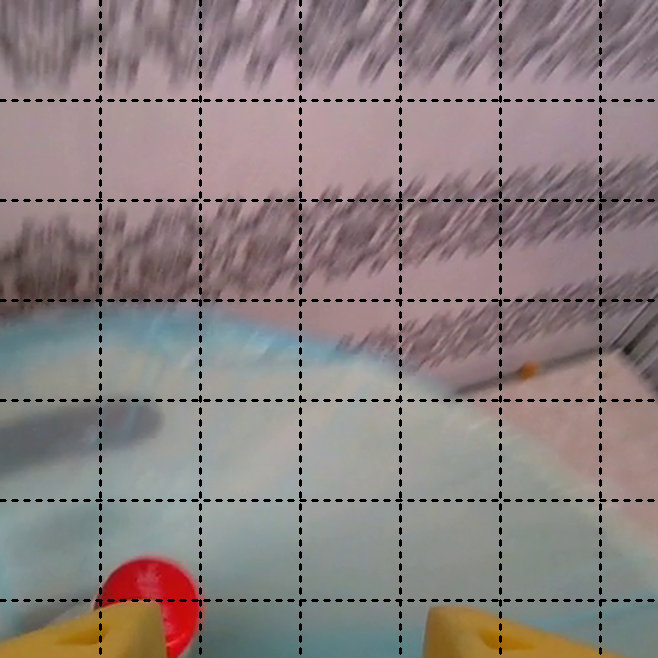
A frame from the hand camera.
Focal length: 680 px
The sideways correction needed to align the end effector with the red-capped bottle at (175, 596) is 3.4 cm to the left.
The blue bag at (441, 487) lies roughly 12.2 cm from the fingertips.
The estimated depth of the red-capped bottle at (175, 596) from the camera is 19.5 cm.
